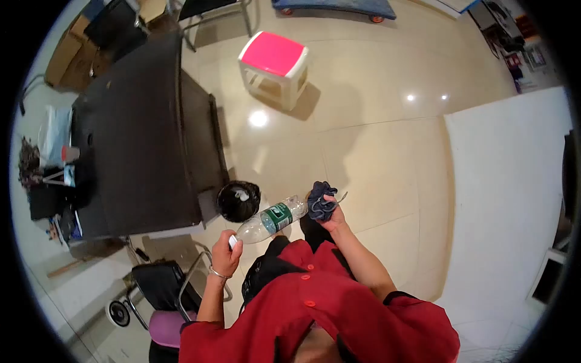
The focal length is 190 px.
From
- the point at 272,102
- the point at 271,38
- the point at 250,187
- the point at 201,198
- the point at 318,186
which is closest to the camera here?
the point at 318,186

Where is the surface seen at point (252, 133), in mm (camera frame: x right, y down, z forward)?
(-292, -306, 1259)

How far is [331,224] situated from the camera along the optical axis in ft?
1.62

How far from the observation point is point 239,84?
117.0 cm

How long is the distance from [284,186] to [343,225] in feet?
2.81

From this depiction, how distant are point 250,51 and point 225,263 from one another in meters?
0.94

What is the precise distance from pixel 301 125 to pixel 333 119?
23.2 cm

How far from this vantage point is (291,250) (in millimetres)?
577

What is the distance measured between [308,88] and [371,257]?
3.747 ft

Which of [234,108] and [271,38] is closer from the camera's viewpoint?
[271,38]

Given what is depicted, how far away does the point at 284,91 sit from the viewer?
996 millimetres

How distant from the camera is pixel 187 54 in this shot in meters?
1.18

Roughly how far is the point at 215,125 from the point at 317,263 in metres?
1.09

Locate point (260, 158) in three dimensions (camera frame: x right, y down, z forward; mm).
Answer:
(-238, -129, 1301)

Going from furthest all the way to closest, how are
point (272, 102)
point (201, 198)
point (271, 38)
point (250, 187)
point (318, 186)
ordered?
point (272, 102), point (250, 187), point (201, 198), point (271, 38), point (318, 186)

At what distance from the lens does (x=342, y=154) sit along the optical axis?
1.30 m

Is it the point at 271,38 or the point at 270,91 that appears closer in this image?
the point at 271,38

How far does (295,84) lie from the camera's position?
0.92 metres

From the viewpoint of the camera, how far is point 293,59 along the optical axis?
791 mm

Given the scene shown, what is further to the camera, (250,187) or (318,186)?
(250,187)

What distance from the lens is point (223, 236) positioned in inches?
14.54

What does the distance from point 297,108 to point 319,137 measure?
262 mm

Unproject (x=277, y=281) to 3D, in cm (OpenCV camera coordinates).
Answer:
(-3.7, 23.0, 36.4)
